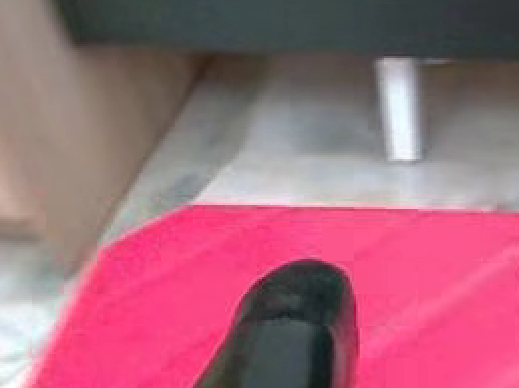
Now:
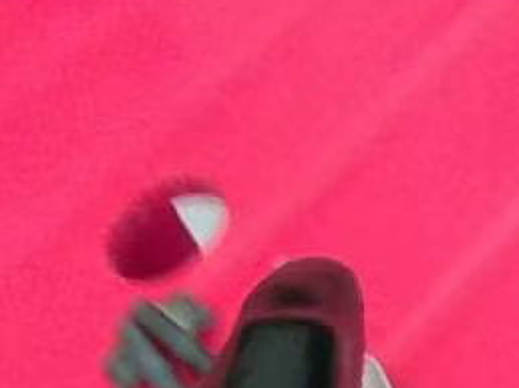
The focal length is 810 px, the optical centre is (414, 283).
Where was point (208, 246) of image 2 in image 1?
out of view
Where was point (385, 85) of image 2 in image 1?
[504, 371]
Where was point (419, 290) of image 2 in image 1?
out of view
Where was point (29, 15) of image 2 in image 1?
[250, 262]
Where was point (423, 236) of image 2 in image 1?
out of view
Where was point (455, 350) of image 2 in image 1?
out of view
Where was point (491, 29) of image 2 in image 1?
out of view
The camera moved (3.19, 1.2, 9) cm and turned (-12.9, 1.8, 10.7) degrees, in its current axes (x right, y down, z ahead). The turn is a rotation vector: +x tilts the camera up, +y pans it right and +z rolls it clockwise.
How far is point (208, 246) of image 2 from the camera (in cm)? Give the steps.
Match in image 1: out of view, so can't triangulate
Estimated depth ≈ 19.9 cm
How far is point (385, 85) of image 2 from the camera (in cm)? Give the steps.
Match in image 1: (504, 371)
Lens distortion: small
Without the rotation = (504, 371) rotated by (12.9, -1.8, -10.7) degrees = (476, 173)
Parallax in x = 476 - 385 = 91 px
Pixels from centre = 476 - 414 = 62 px
Depth = (focal length * move right - pixels from centre * move ahead) / parallax = (810 * 3.19 - 62 * 9) / 91 = (2583.9 - 558) / 91 = 2025.9 / 91 = 22.3 cm
